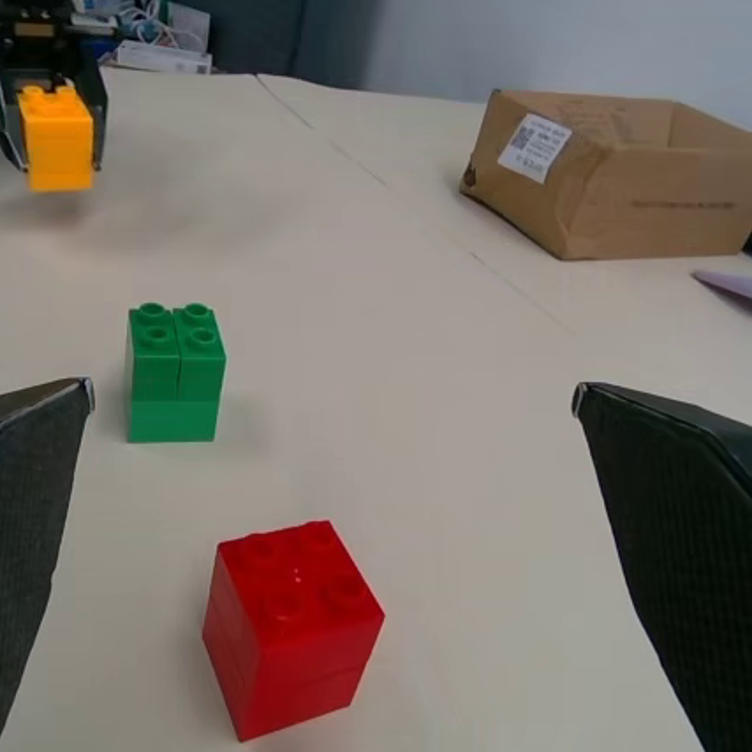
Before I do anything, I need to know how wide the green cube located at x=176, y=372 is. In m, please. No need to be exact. Roughly 0.03 m
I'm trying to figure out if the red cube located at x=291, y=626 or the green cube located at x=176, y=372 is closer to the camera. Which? The red cube
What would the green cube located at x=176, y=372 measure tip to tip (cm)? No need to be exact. Roughly 5 cm
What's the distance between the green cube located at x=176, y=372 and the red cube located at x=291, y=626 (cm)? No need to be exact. Roughly 11 cm
